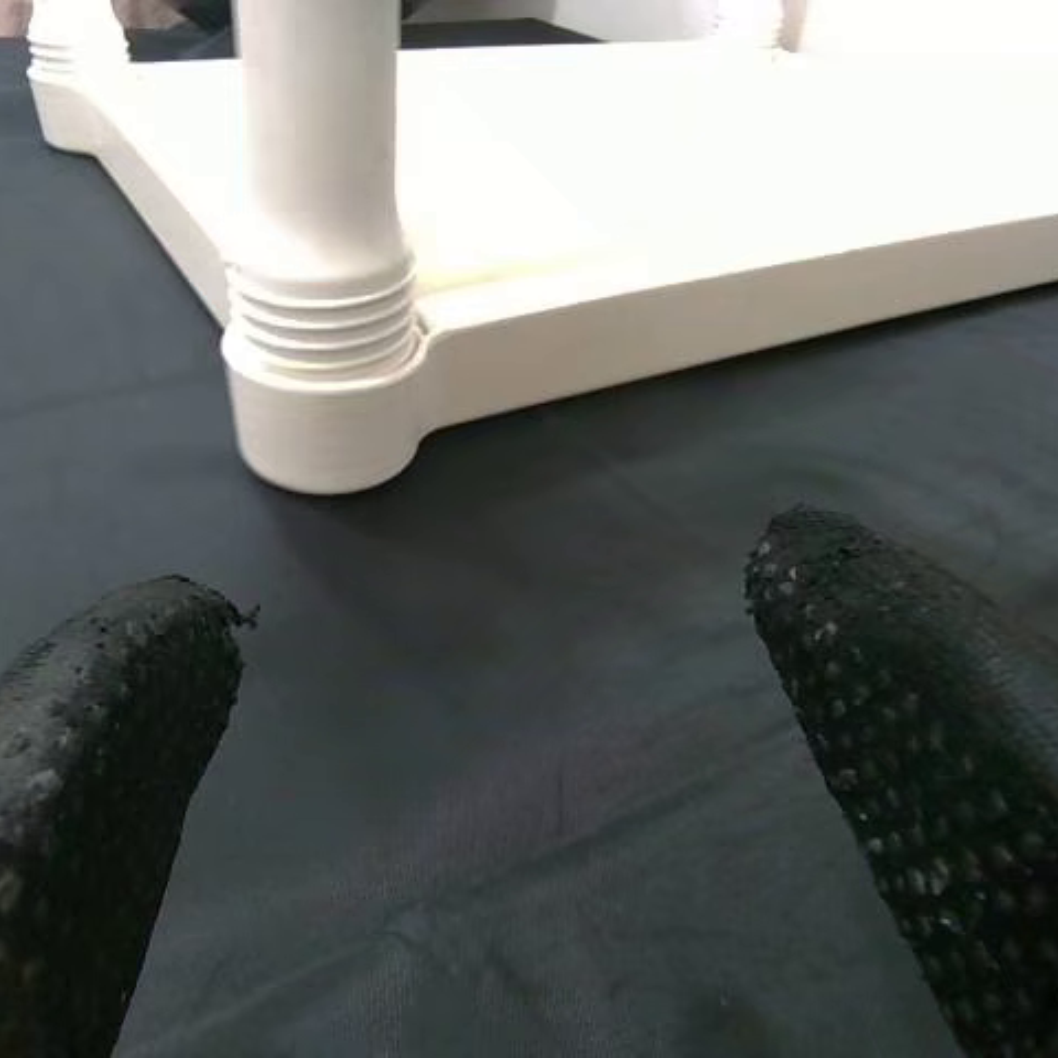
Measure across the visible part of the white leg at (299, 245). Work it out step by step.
Real size ≈ 3.8 cm
Endpoints: (231, 249), (405, 240)
Apparent size = √((405 − 231)² + (249 − 240)²) = 174 px
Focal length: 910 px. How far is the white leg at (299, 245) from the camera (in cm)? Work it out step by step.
Depth = focal length × real size ÷ apparent size = 910 × 3.8 ÷ 174 = 19.9 cm
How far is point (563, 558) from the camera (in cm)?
21.1
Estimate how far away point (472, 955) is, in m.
0.136
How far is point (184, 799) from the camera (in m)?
0.084
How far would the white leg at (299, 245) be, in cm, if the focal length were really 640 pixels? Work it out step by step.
Depth = focal length × real size ÷ apparent size = 640 × 3.8 ÷ 174 = 14.0 cm
